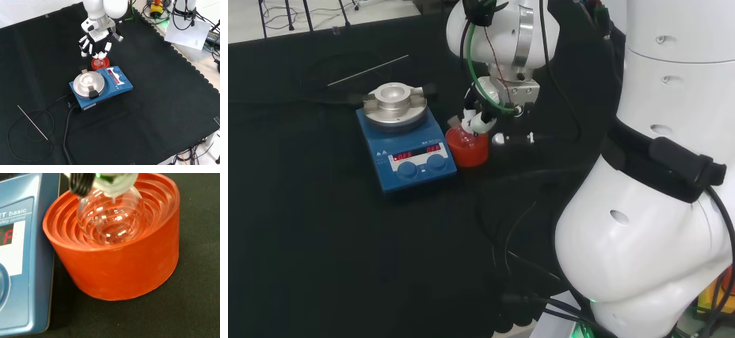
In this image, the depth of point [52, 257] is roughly 0.153m.
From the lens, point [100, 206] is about 0.143m away.
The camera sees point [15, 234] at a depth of 0.143m.
